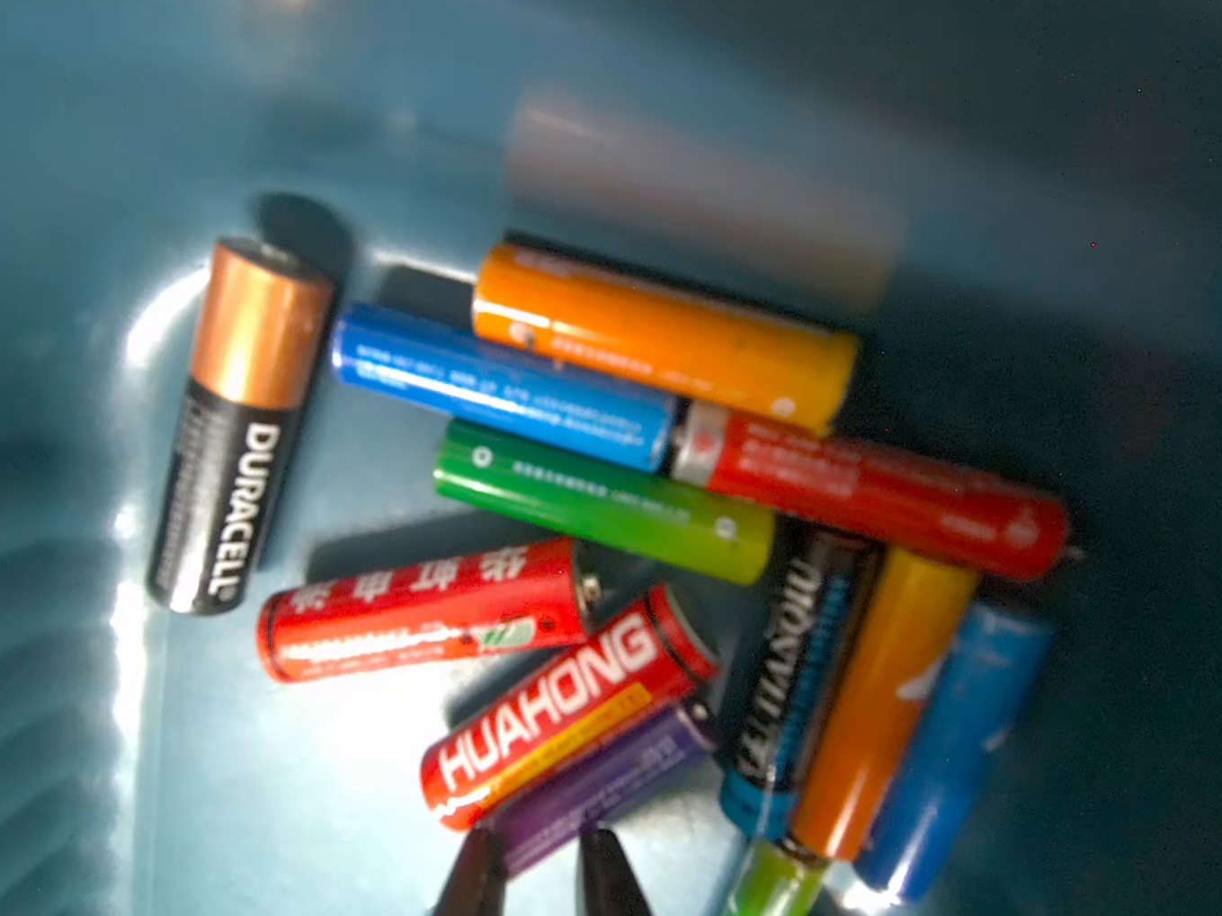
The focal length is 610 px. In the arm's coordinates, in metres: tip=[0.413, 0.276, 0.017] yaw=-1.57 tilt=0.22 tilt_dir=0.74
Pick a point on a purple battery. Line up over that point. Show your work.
Purple battery: pixel (607, 776)
Where the gripper would land: (533, 833)
Error right in the picture ≈ 0.011 m
Error up in the picture ≈ 0.020 m
Picture right, in the arm's axes = (cos(yaw), sin(yaw)) = (cos(-1.57), sin(-1.57)) = (0.001, -1.000)
Picture up, in the arm's axes = (-sin(yaw), cos(yaw)) = (1.000, 0.001)
Move = error right × picture right + error up × picture up = 0.011 × (0.001, -1.000) + 0.020 × (1.000, 0.001) = (0.020, -0.011) m
Goal = tip + move = (0.413, 0.276) + (0.020, -0.011) = (0.433, 0.265) m
Length of the move = √(0.020² + (-0.011)²) = 0.023 m
Lined up already (within 0.02 m)? 0.023 ≥ 0.02, so no
